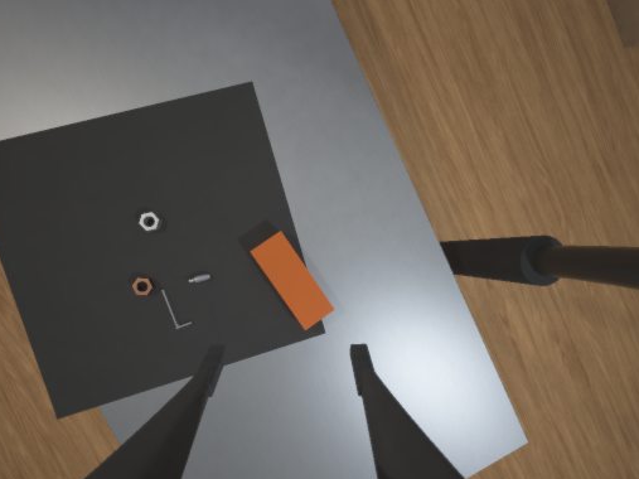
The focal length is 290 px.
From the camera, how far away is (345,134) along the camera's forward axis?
19.58 inches

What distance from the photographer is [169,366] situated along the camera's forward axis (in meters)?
0.438

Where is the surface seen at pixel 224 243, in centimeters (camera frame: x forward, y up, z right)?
(46.0, -1.0, -15.4)

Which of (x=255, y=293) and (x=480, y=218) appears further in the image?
(x=480, y=218)

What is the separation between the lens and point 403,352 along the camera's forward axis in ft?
1.621

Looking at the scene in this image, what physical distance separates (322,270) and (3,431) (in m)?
1.403

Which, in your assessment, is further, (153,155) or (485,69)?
(485,69)

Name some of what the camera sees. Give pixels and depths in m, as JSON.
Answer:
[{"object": "plug", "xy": [201, 277], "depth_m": 0.442}, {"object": "hex key", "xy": [173, 314], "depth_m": 0.440}, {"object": "block", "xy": [293, 280], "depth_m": 0.443}, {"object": "nut", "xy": [140, 290], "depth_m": 0.431}]

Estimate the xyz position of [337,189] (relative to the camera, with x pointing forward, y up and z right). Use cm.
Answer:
(49.1, 8.0, 2.9)

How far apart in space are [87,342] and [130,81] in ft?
1.351

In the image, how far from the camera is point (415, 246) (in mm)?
505

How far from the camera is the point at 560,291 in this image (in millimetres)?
1275

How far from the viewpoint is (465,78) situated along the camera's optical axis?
1254mm

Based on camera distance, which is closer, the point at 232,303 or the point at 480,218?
the point at 232,303

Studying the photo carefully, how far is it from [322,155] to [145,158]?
28.0cm

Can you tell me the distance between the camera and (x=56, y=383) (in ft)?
1.358

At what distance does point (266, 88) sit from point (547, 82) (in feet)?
4.573

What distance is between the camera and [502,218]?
1.251m
